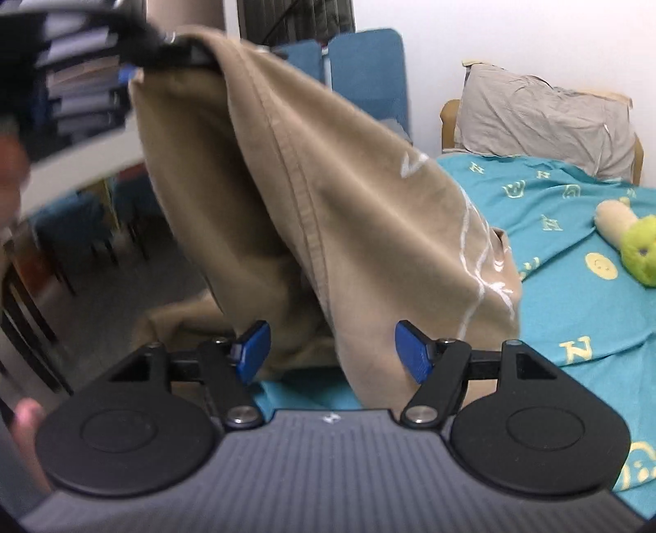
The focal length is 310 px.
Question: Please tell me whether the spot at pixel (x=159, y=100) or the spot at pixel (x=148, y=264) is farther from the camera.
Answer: the spot at pixel (x=148, y=264)

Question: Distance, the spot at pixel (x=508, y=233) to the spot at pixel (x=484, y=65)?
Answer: roughly 81.1 cm

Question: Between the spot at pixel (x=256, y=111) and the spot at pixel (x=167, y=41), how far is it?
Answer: roughly 6.0 cm

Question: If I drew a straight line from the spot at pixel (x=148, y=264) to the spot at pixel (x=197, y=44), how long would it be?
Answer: roughly 154.8 cm

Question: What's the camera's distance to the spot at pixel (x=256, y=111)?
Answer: roughly 11.0 cm

